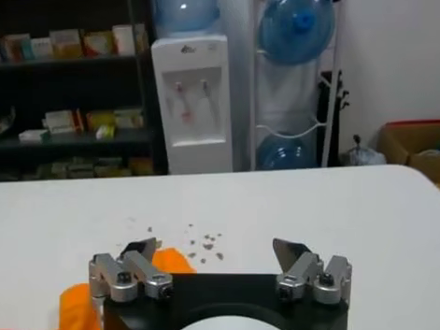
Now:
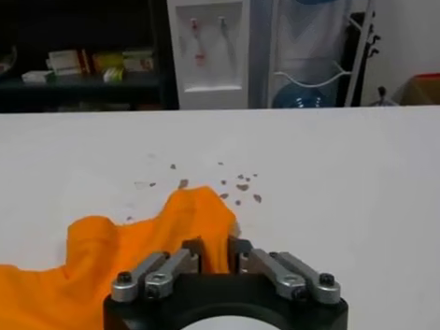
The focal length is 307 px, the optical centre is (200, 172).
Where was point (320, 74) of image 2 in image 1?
[299, 125]
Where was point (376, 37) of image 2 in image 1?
[345, 92]
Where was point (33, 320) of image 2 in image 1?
out of view
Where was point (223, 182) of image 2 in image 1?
[192, 242]
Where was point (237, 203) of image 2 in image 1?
[202, 261]
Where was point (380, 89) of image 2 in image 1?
[355, 137]
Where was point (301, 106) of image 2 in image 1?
[282, 156]
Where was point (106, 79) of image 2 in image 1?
[99, 136]
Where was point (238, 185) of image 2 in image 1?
[204, 245]
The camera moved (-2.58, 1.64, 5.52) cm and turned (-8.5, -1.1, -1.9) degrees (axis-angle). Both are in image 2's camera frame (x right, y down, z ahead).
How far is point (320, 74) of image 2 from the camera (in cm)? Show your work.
Match in image 1: (299, 125)
Lens distortion: small
With the camera's turn undone = (299, 125) rotated by (8.5, 1.1, 1.9) degrees = (311, 80)
Disparity in x = 311 - 320 = -9 px, too small to triangulate
Depth: about 156.0 cm
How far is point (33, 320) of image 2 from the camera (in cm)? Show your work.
Match in image 1: out of view, so can't triangulate
Depth: about 21.5 cm
